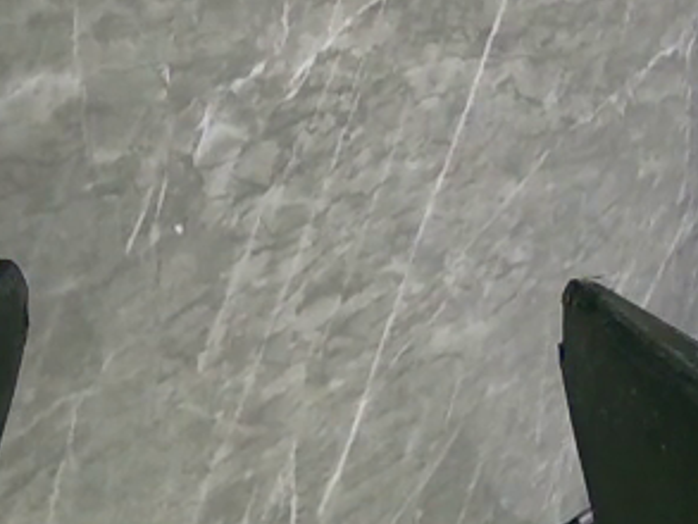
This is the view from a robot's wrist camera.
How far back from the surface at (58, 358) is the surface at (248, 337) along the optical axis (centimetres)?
about 6.4 cm
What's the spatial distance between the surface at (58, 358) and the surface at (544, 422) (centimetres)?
about 35.7 cm
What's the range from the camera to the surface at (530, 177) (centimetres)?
about 50.4 cm
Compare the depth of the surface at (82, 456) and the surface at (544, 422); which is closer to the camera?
the surface at (82, 456)
